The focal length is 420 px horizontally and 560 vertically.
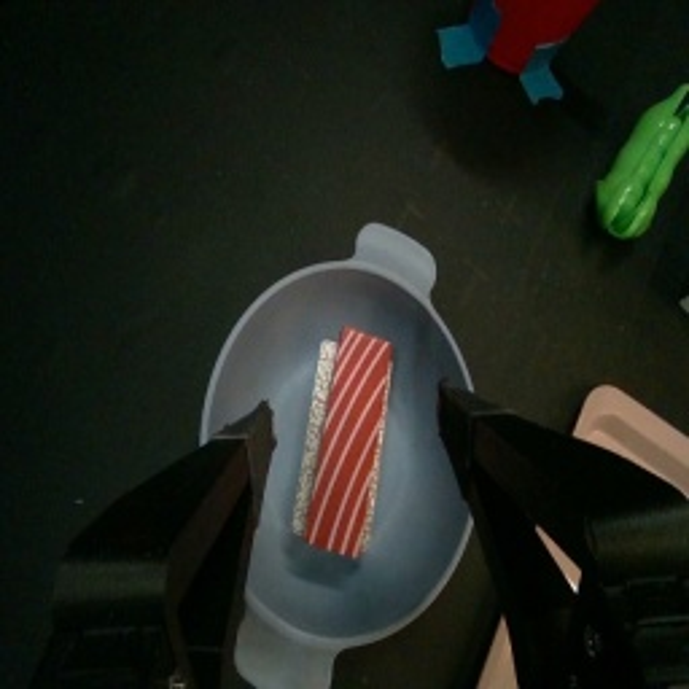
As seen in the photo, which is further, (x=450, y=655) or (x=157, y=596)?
(x=450, y=655)

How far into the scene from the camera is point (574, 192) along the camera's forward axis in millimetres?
275

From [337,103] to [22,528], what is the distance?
0.248 metres

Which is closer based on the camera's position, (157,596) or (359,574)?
(157,596)

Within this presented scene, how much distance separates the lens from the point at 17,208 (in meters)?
0.236

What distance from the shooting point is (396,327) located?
218mm

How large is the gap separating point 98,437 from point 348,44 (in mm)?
236

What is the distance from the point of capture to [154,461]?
21.6 cm

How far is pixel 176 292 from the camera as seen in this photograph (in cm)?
23.4

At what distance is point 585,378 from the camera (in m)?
0.250

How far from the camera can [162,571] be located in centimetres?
7.0

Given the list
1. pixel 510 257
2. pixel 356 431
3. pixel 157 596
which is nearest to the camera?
pixel 157 596

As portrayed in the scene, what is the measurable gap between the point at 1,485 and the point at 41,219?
0.360 ft

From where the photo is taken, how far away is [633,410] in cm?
23.3

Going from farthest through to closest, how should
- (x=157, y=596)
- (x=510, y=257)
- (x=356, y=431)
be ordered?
(x=510, y=257) > (x=356, y=431) > (x=157, y=596)

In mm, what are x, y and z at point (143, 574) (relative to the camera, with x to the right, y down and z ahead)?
(-34, 28, 70)

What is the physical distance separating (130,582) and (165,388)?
0.545 ft

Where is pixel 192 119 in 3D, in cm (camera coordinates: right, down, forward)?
(-9.4, -10.5, 25.7)

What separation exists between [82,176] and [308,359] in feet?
0.511

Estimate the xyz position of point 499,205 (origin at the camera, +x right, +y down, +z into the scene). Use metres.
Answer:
(0.097, -0.067, 0.266)

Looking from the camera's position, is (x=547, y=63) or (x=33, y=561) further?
(x=547, y=63)

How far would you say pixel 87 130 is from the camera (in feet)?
0.817

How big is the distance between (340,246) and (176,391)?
0.110 metres
